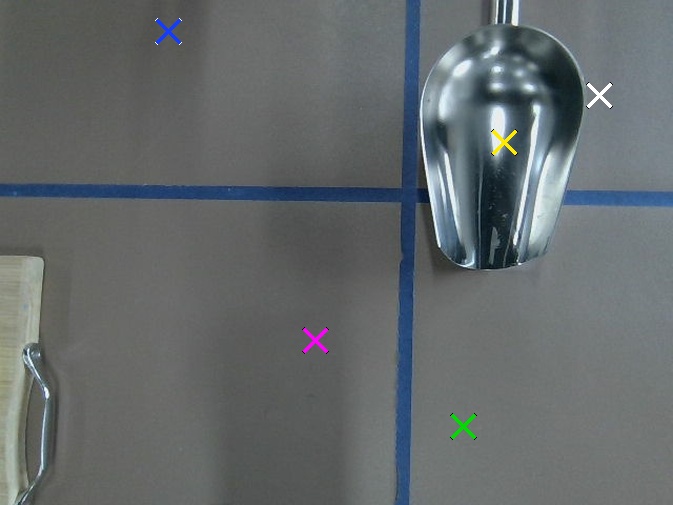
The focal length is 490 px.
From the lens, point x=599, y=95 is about 33 cm away.
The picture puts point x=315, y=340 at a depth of 33 cm.
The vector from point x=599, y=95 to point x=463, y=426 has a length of 24 cm.
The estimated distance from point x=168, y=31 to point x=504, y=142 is 25 cm.
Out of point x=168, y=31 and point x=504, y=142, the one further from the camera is point x=168, y=31.
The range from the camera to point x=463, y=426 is 32 cm.
